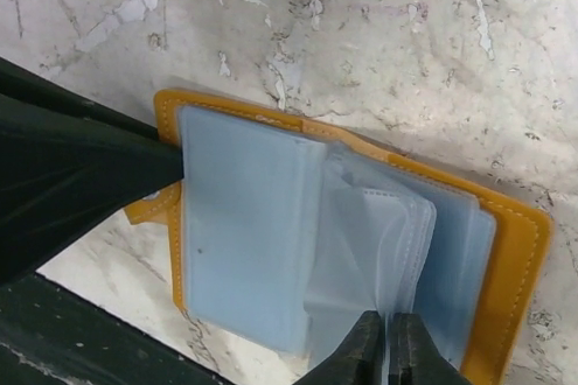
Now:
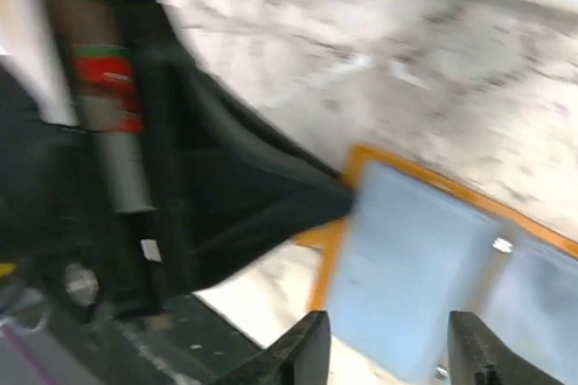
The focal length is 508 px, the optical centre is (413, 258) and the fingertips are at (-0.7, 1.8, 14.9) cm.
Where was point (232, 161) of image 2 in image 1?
out of view
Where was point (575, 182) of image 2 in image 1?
[449, 98]
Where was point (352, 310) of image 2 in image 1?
[207, 283]
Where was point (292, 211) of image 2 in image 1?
[95, 185]
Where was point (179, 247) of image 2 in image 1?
out of view
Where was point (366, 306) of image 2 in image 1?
[219, 275]
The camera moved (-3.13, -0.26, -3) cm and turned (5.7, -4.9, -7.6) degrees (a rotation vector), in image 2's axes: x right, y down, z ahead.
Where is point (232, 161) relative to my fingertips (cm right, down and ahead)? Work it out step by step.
Match in image 1: out of view, so can't triangulate
Depth ≈ 16.4 cm
Right of the camera = (x - centre x) · depth / focal length = (232 - 413) · 16.4 / 508 = -5.8 cm
Down from the camera = (y - centre y) · depth / focal length = (161 - 258) · 16.4 / 508 = -3.1 cm
Offset = (right, down, depth) - fingertips = (-5.8, -3.1, 16.4) - (-0.7, 1.8, 14.9) = (-5.1, -4.9, 1.5) cm
If I closed now, would that point be between the fingertips? no
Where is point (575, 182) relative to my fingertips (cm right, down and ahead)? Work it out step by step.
Match in image 1: (449, 98)
Lens distortion: small
Corrected for the turn = (449, 98) rotated by (-5.7, 4.9, 7.6) degrees = (509, 159)
Shift in x = 509 - 575 = -66 px
Pixels from centre = 509 - 413 = 96 px
Depth = (focal length · move right - pixels from centre · move ahead) / shift = (508 · (-3.13) - 96 · (-3)) / (-66) = (-1590.04 - (-288)) / (-66) = -1302.04 / (-66) = 19.7 cm
Right of the camera = (x - centre x) · depth / focal length = (575 - 413) · 19.7 / 508 = 6.3 cm
Down from the camera = (y - centre y) · depth / focal length = (182 - 258) · 19.7 / 508 = -2.9 cm
Offset = (right, down, depth) - fingertips = (6.3, -2.9, 19.7) - (-0.7, 1.8, 14.9) = (7.0, -4.7, 4.8) cm
If I closed now, would that point be between the fingertips? no
